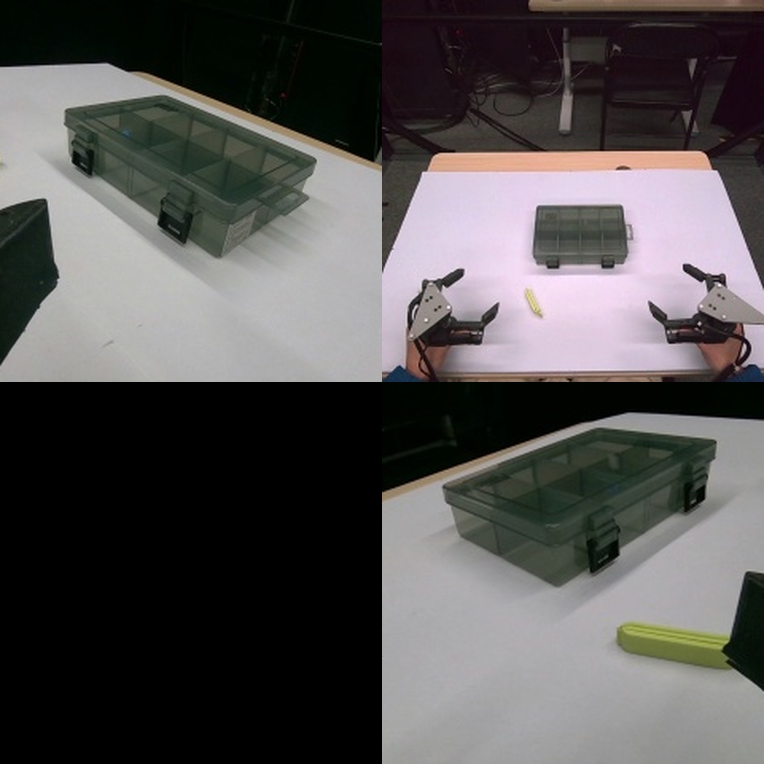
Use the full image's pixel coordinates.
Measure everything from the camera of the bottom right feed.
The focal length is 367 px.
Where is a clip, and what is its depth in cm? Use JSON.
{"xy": [673, 643], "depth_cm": 17.3}
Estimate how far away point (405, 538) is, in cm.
33.7
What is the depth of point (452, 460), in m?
1.316
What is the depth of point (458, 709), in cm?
17.2
